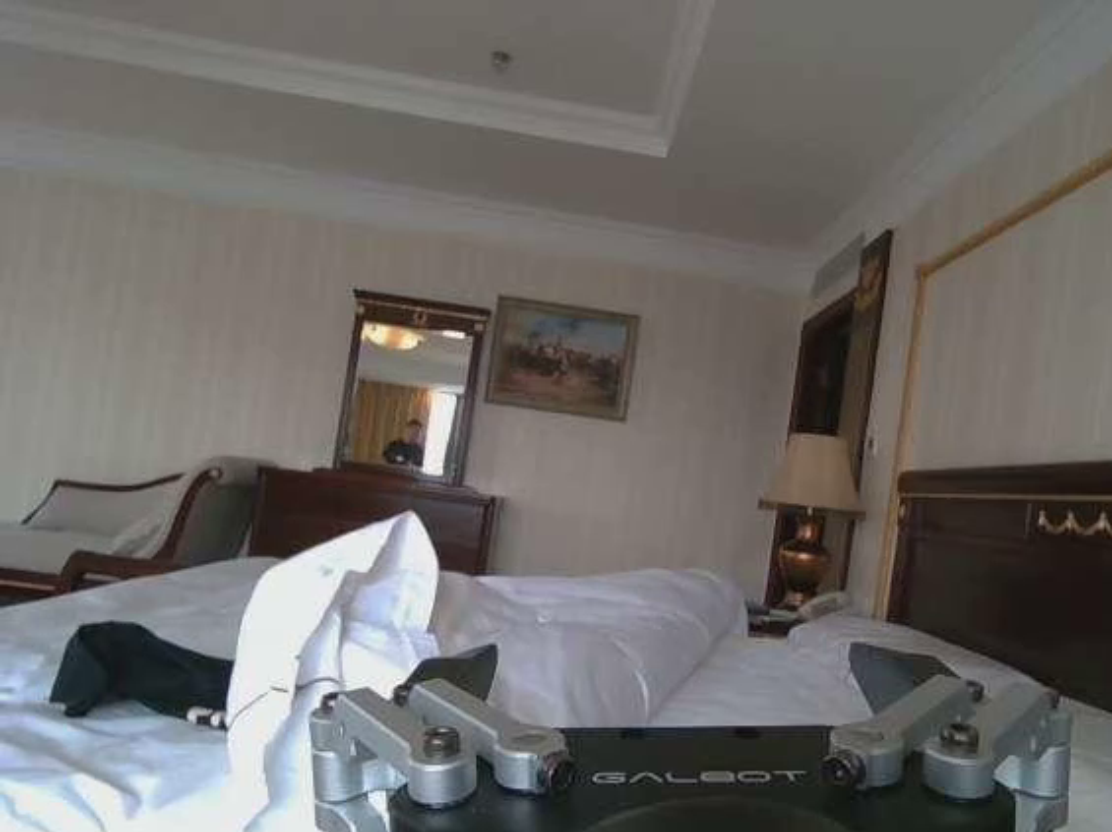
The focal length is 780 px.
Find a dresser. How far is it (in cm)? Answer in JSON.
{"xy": [304, 510], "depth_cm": 382.1}
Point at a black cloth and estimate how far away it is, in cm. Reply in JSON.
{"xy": [111, 659], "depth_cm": 97.9}
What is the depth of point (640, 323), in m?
4.46
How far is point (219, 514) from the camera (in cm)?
372.4
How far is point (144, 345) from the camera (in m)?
4.21
